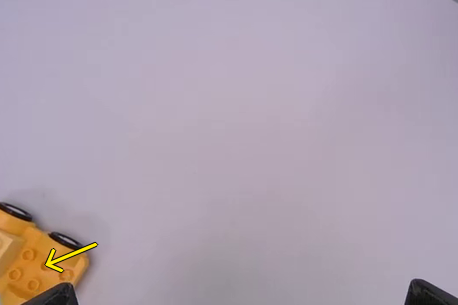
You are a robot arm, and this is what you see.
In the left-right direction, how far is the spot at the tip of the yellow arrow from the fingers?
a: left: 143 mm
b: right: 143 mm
a

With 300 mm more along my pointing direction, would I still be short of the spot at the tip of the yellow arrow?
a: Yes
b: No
b

